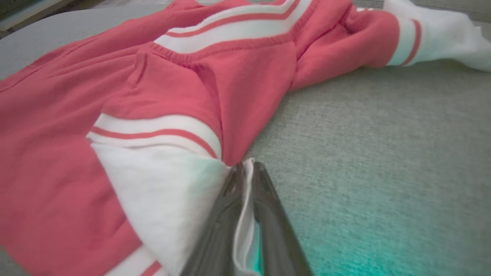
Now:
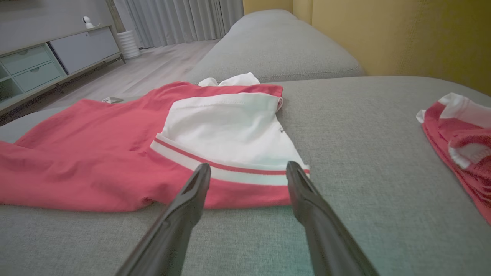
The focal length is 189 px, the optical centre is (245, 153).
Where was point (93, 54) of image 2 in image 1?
out of view
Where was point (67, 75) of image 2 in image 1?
out of view
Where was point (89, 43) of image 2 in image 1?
out of view
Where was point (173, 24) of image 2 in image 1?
out of view
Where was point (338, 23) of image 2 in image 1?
out of view
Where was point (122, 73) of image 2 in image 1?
out of view
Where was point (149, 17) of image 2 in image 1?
out of view
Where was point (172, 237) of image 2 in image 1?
on the gripper
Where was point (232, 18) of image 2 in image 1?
out of view
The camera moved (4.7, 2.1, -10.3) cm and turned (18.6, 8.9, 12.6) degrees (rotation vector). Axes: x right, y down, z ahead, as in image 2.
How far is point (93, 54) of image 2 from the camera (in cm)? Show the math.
Match in image 1: out of view, so can't triangulate
Estimated depth: about 211.1 cm
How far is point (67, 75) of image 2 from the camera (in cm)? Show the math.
Match in image 1: out of view, so can't triangulate
Estimated depth: about 183.9 cm
